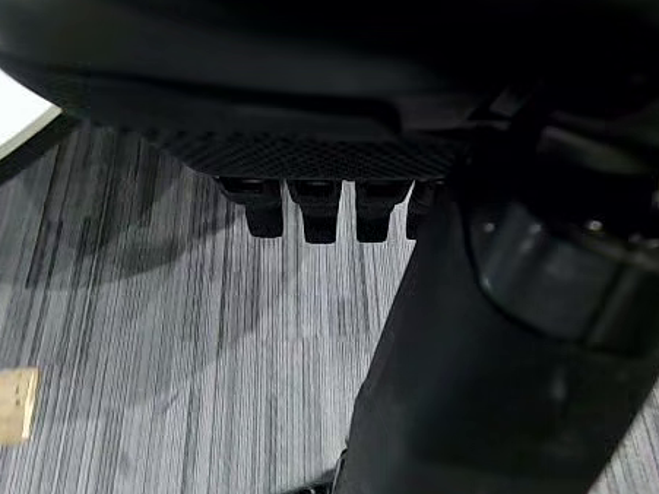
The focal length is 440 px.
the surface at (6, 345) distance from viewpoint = 78 cm
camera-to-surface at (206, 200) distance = 84 cm
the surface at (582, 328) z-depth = 4 cm
